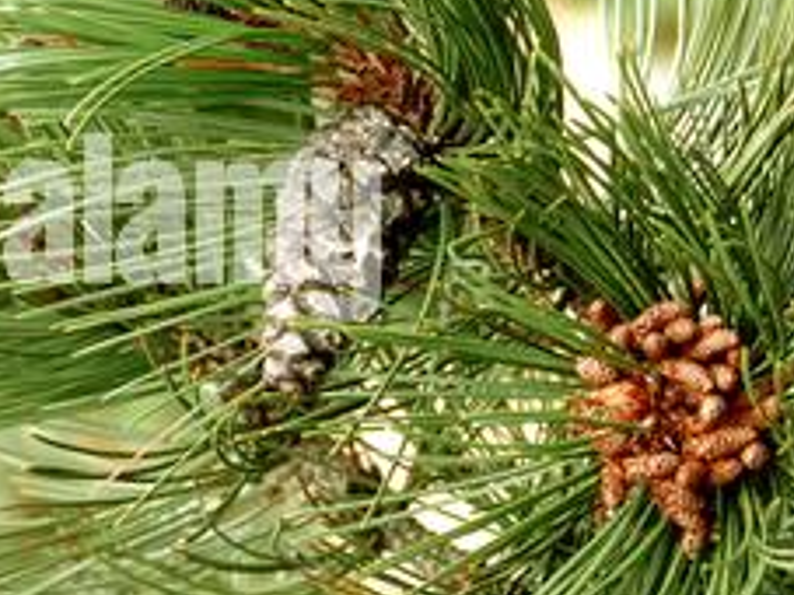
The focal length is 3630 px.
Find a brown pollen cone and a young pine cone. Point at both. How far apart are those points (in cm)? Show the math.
Brown pollen cone: at (673, 414), depth ~ 71.3 cm
Young pine cone: at (337, 243), depth ~ 73.6 cm
Gap across the image ~ 7.3 cm
Depth gap = 73.6 - 71.3 = 2.3 cm
Total distance = sqrt(gap across the image**2 + depth gap**2) = sqrt(7.3**2 + 2.3**2) = 7.7 cm
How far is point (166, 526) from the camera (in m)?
0.811
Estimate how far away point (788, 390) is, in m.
0.712
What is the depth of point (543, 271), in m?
0.749
